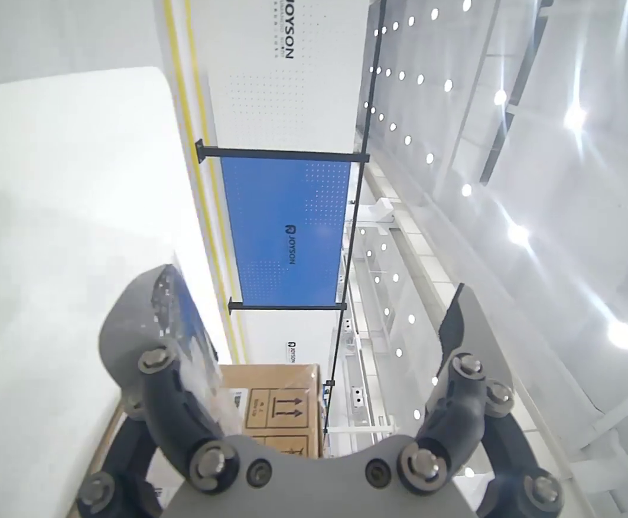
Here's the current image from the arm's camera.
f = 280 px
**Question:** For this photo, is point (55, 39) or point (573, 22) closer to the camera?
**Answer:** Point (55, 39).

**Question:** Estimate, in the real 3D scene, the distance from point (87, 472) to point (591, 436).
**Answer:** 7.50 m.

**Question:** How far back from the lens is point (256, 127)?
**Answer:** 1.92 m.

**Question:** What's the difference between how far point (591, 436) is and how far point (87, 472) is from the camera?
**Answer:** 4.31 m.

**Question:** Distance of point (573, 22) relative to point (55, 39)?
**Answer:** 7.02 m.

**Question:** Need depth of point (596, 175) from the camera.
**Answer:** 4.36 m.

